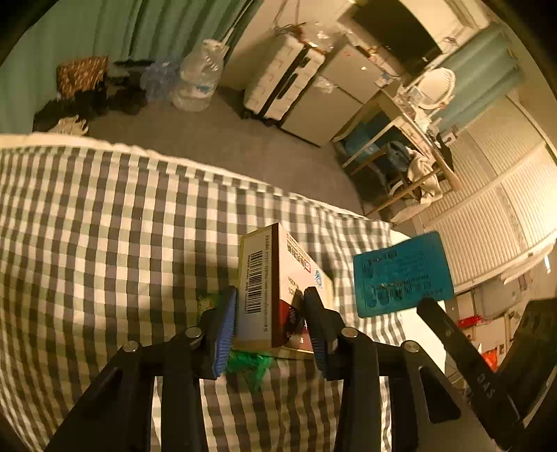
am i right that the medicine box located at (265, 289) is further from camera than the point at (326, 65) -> no
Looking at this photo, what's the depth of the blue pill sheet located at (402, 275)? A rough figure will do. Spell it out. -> seven inches
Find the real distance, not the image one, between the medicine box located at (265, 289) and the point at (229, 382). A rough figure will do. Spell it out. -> four inches
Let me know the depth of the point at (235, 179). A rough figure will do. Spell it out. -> eight inches
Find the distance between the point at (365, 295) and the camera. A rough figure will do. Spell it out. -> seven inches
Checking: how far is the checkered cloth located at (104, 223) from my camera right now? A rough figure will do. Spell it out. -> five inches
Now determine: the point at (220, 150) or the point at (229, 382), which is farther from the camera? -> the point at (220, 150)
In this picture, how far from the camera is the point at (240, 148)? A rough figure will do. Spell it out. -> forty-two inches
